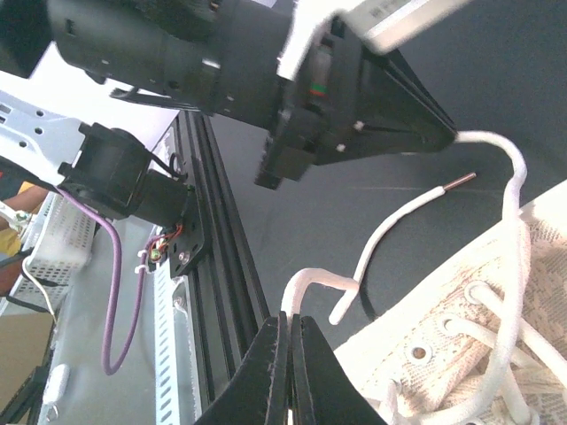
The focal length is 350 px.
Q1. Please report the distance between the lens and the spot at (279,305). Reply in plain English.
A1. Depth: 11 inches.

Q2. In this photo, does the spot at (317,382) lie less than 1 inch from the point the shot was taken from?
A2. No.

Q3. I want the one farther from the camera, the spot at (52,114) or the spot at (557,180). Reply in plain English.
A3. That's the spot at (52,114).

